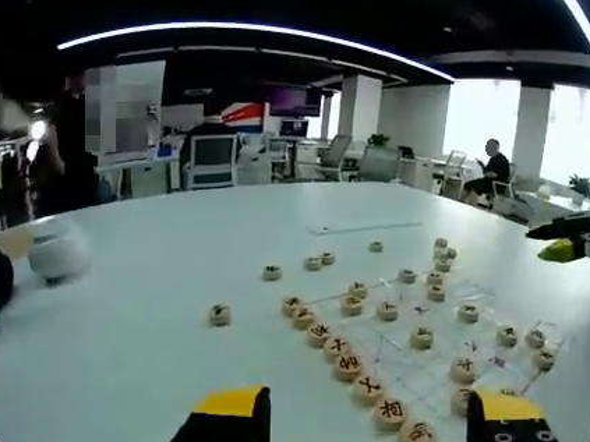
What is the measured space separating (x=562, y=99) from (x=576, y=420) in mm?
4881

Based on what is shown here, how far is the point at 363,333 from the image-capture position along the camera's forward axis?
0.292 metres

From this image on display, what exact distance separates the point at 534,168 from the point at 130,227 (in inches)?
192.04

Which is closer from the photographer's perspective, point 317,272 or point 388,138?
point 317,272

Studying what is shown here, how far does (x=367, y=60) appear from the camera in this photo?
4.976 meters

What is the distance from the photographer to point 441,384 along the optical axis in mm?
210

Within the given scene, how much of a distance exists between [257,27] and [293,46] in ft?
4.098

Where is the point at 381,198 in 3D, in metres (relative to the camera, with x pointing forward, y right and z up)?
(0.972, 0.292, 0.079)

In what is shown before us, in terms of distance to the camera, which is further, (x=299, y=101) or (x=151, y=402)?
(x=299, y=101)

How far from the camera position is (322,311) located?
13.19 inches

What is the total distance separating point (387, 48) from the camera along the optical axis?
4.077 m

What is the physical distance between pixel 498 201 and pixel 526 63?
7.291 ft

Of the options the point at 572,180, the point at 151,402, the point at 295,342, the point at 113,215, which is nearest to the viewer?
the point at 151,402

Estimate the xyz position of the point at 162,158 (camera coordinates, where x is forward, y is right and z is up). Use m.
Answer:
(2.941, -1.467, 0.703)

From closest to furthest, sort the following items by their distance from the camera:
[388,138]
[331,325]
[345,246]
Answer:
[331,325] < [345,246] < [388,138]

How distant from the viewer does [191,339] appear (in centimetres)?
28.3

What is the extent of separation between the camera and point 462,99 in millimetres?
4485

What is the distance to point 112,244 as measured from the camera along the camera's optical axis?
543mm

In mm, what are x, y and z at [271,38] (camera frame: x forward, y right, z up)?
(4251, -562, 3049)

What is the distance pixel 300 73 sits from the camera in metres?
6.036

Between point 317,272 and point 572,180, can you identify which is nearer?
point 317,272

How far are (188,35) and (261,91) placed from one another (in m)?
2.388

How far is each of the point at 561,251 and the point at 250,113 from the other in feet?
20.675
